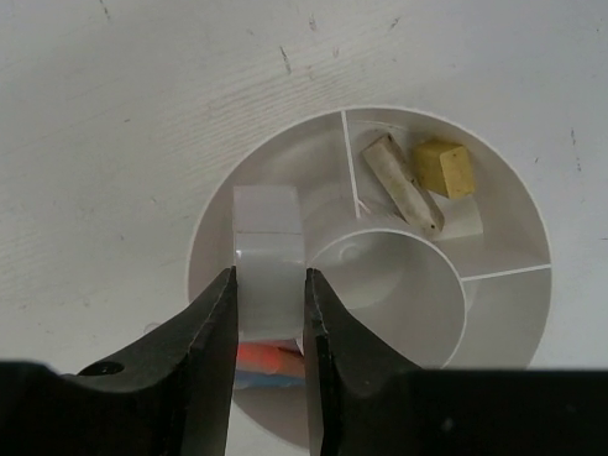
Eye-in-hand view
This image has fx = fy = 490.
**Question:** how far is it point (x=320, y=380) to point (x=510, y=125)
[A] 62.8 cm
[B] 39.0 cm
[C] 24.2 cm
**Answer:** C

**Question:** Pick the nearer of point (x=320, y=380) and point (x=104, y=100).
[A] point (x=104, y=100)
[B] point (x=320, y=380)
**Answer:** B

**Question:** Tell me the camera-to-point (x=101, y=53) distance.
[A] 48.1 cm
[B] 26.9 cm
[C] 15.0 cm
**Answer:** B

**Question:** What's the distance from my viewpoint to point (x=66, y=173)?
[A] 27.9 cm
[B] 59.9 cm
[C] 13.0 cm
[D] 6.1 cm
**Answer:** A

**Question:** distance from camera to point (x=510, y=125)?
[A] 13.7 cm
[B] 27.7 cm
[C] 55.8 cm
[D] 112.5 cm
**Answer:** B

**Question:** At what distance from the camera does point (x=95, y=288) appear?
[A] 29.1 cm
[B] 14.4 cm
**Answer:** A

